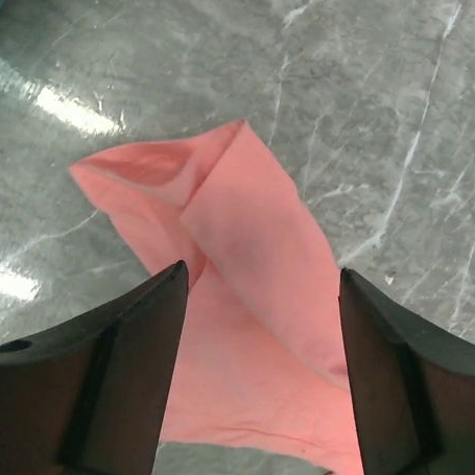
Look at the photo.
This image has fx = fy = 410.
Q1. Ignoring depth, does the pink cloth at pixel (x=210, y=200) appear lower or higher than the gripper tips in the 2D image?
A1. higher

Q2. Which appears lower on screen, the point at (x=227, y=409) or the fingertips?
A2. the point at (x=227, y=409)

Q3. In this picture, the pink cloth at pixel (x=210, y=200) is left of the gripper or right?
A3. left

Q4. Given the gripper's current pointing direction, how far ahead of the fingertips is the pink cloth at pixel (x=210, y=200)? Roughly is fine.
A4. around 11 cm

